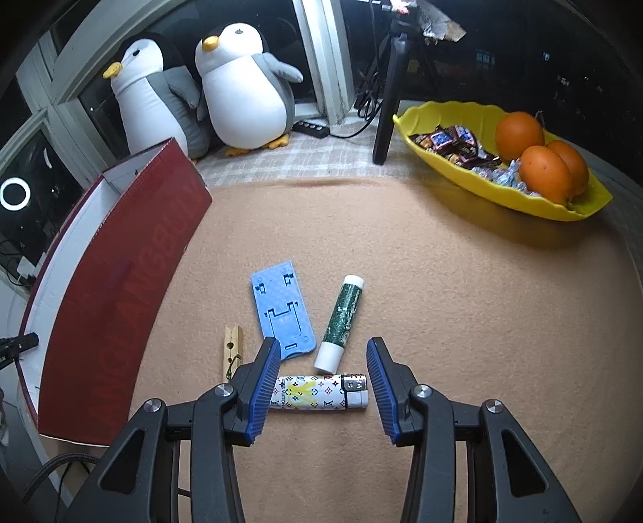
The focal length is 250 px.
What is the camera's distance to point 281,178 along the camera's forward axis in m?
0.28

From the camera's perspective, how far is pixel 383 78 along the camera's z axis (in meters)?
0.23

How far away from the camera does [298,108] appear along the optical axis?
13.93 inches

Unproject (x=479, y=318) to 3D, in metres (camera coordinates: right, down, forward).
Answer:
(0.118, 0.029, 0.159)

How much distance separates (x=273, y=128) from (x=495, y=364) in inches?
14.51

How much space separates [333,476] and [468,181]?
0.810ft

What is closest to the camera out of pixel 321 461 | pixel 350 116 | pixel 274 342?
pixel 274 342

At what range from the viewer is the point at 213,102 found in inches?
10.03

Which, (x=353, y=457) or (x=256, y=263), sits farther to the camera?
(x=256, y=263)

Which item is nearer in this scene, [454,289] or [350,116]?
[454,289]

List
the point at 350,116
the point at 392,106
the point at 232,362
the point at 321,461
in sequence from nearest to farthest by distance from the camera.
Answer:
the point at 321,461 → the point at 232,362 → the point at 392,106 → the point at 350,116

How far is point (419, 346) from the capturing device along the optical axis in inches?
6.26

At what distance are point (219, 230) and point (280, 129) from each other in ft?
0.58

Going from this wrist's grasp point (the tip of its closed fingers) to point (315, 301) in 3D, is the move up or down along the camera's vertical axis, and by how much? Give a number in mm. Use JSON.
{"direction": "up", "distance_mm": 20}

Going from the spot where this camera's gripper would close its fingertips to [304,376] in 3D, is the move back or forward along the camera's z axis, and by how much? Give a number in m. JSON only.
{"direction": "forward", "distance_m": 0.026}

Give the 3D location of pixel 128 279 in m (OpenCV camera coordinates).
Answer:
(-0.175, -0.001, 0.173)

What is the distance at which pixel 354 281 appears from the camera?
0.18 meters

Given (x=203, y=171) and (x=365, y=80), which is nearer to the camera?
(x=365, y=80)

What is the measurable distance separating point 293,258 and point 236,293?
58 mm

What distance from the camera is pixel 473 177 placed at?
6.42 inches

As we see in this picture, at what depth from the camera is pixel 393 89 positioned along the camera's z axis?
0.661ft

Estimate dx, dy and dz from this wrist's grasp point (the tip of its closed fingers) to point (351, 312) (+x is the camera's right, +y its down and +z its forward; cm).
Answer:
(1.8, -1.4, 3.8)

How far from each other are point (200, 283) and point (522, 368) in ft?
0.94

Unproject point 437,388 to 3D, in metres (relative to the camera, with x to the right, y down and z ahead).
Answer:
(0.077, 0.073, 0.142)

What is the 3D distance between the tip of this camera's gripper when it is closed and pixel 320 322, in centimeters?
5.2

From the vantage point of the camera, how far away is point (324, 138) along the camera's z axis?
31.6cm

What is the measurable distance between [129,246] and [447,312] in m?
0.27
